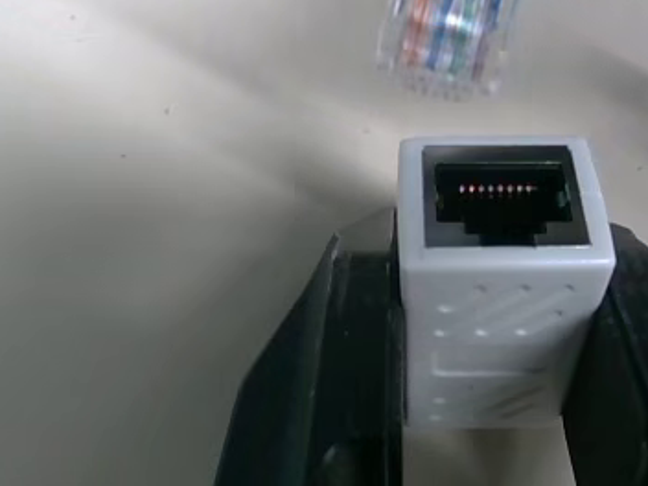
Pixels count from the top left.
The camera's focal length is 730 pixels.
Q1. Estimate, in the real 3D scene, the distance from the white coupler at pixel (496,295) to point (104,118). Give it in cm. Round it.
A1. Looks like 7 cm.

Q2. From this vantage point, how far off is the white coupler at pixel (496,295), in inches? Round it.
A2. The depth is 3 in.

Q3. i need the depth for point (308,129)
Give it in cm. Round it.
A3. I'd estimate 12 cm.

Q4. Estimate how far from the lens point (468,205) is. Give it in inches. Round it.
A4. 3 in.

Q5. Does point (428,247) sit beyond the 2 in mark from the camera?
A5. yes

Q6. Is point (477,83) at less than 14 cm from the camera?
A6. yes

